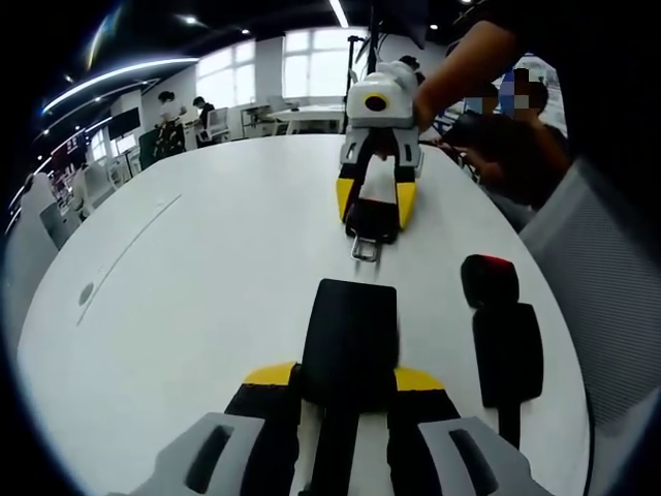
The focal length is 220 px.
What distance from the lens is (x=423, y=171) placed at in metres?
0.38

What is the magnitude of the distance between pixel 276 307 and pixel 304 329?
29mm

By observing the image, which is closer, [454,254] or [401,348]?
[401,348]

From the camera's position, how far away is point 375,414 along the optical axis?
0.339 ft

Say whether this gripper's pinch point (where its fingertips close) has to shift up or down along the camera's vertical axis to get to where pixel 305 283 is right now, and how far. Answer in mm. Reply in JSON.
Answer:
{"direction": "up", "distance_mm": 42}

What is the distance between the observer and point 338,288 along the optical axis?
12.5 centimetres

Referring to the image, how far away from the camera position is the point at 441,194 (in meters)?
0.31

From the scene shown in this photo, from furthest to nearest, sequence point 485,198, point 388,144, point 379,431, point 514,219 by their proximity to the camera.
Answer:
point 514,219 → point 485,198 → point 388,144 → point 379,431

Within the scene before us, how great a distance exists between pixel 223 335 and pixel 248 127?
14.323 ft

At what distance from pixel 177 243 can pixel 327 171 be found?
0.27 metres

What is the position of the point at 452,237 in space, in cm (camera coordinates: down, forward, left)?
(-3.0, 22.6, -12.9)

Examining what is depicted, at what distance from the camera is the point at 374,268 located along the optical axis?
0.621 ft

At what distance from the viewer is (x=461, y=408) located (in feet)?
0.33

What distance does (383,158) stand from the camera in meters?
0.29

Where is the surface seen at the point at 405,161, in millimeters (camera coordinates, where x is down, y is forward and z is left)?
(-112, 215, -71)

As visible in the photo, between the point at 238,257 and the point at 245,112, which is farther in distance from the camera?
the point at 245,112

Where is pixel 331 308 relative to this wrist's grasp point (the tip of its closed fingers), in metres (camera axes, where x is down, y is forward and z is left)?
(-0.034, 0.002, 0.009)

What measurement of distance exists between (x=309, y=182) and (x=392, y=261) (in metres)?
0.20

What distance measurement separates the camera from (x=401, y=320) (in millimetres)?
151

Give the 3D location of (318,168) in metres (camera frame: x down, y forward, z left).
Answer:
(-0.170, 0.364, 0.039)

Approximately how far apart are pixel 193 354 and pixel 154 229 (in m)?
0.24

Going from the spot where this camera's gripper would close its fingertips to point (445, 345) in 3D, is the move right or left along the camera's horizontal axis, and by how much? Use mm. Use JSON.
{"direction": "right", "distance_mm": 71}

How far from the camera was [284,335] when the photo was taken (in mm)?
141

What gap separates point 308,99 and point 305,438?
429.7 centimetres

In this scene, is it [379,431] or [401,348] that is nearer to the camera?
[379,431]

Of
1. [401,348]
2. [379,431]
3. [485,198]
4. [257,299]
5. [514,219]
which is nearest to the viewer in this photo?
[379,431]

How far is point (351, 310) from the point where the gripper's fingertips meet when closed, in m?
0.03
